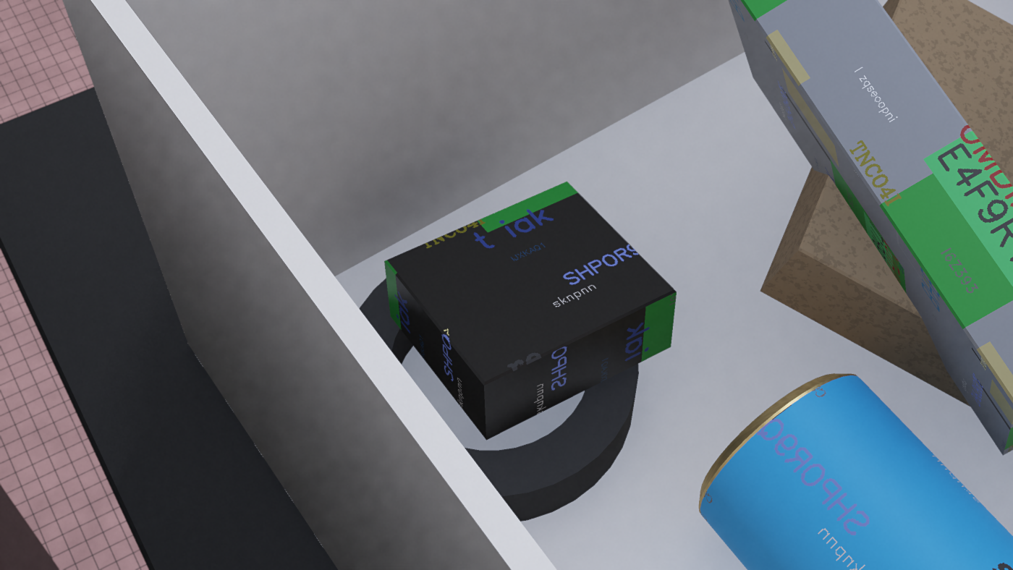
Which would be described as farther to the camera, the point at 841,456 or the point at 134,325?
the point at 134,325

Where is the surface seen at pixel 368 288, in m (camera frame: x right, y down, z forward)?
(-0.057, 0.001, 0.571)

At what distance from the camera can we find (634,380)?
0.52 meters

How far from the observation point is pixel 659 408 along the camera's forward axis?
0.54 m

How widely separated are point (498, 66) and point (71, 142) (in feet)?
0.70

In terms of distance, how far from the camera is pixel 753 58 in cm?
50.8

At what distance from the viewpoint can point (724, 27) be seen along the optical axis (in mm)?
618

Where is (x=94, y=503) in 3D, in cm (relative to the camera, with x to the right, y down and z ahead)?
(-46.4, 24.7, 155.0)

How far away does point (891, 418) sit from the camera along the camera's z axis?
46.4 cm

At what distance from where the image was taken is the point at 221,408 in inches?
21.49

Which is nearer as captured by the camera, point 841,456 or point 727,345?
point 841,456

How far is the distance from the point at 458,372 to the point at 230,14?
0.474ft

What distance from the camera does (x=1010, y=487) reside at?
0.52 metres

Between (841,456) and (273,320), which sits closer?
(273,320)

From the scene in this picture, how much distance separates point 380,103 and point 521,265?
8.0 cm

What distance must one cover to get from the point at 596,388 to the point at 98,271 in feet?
0.73

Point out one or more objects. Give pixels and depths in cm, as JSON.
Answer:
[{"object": "box", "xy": [529, 307], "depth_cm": 48.8}]

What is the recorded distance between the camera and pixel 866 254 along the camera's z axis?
0.48 m
